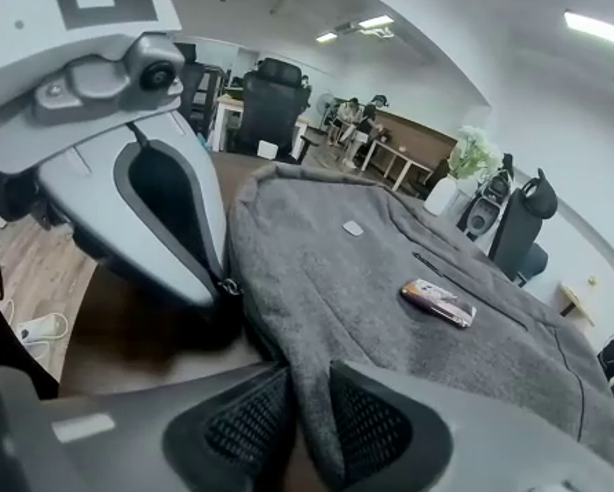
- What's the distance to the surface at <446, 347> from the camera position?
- 131 mm
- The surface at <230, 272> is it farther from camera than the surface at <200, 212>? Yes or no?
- yes
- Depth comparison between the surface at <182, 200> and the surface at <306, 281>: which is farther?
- the surface at <306, 281>
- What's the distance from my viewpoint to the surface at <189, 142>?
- 111 mm
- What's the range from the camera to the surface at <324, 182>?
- 281 mm
